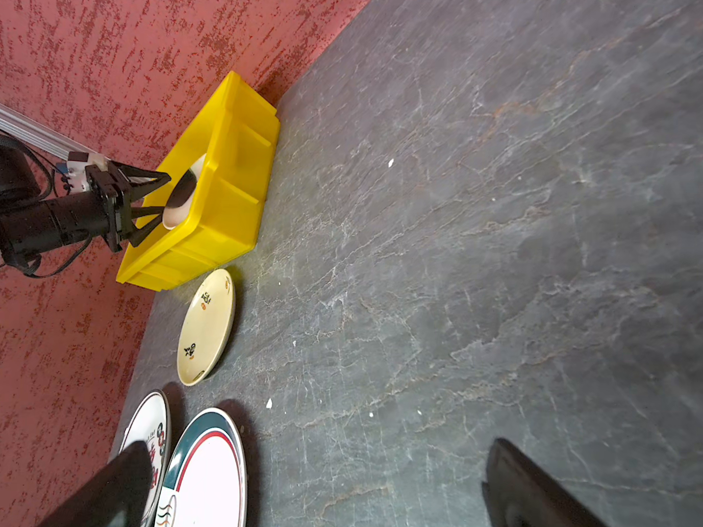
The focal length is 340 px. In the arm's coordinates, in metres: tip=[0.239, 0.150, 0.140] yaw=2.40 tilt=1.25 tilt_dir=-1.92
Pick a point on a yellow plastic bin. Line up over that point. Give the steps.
Yellow plastic bin: at (232, 131)
Going straight down, the gripper lands at: (515, 485)
Offset right in the picture ≈ -0.203 m
Offset up in the picture ≈ 0.395 m
Picture right, in the arm's axes = (cos(yaw), sin(yaw)) = (cos(2.40), sin(2.40)) = (-0.737, 0.675)
Picture up, in the arm's axes = (-sin(yaw), cos(yaw)) = (-0.675, -0.737)
Move = offset right × picture right + offset up × picture up = -0.203 × (-0.737, 0.675) + 0.395 × (-0.675, -0.737) = (-0.117, -0.428) m
Target = tip + move = (0.239, 0.150) + (-0.117, -0.428) = (0.122, -0.278) m
Length of the move = √((-0.117)² + (-0.428)²) = 0.444 m
Already lined up (within 0.02 m)? 0.444 ≥ 0.02, so no
